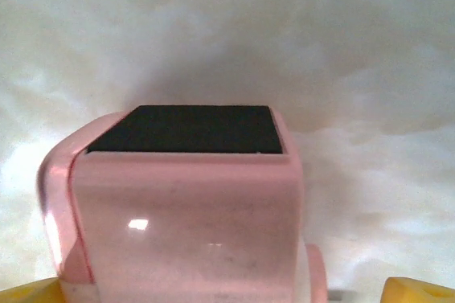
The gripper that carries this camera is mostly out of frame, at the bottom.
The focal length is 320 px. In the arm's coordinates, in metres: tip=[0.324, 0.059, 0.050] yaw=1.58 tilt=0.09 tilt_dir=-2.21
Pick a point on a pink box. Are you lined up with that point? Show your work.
Pink box: pixel (186, 219)
Going straight down, the gripper lands at: (228, 294)
Offset right in the image ≈ -0.008 m
Offset up in the image ≈ 0.033 m
Image right, in the arm's axes = (cos(yaw), sin(yaw)) = (cos(1.58), sin(1.58)) = (-0.009, 1.000)
Image up, in the arm's axes = (-sin(yaw), cos(yaw)) = (-1.000, -0.009)
Move = offset right · image right + offset up · image up = -0.008 · (-0.009, 1.000) + 0.033 · (-1.000, -0.009) = (-0.033, -0.008) m
Goal = tip + move = (0.324, 0.059) + (-0.033, -0.008) = (0.291, 0.051) m
Distance to move = √((-0.033)² + (-0.008)²) = 0.034 m
Lined up (within 0.02 m)? 0.034 ≥ 0.02, so no
